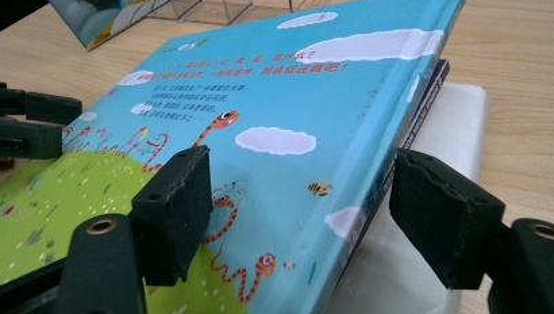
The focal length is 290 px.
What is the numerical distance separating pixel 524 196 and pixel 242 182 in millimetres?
162

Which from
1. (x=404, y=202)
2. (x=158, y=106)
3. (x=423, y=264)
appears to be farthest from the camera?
(x=158, y=106)

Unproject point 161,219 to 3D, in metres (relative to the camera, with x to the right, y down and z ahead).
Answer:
(-0.026, 0.014, 0.066)

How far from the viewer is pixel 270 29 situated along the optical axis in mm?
205

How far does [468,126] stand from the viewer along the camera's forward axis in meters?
0.147

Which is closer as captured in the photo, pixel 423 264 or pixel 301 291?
pixel 301 291

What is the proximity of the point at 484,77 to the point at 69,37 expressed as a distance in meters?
0.481

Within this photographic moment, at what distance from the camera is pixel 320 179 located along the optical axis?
85 mm

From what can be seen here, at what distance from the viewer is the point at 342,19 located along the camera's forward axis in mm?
171

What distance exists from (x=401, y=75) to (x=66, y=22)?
38.0 centimetres

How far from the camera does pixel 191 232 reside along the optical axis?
0.077 metres

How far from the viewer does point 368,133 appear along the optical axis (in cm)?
8.8

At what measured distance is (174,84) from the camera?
0.209 metres

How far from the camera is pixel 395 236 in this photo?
0.121 metres

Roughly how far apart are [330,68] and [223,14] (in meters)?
0.269

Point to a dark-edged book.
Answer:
(429,90)

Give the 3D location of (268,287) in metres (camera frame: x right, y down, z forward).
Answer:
(-0.002, 0.031, 0.069)

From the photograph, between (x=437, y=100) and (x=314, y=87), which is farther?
(x=437, y=100)
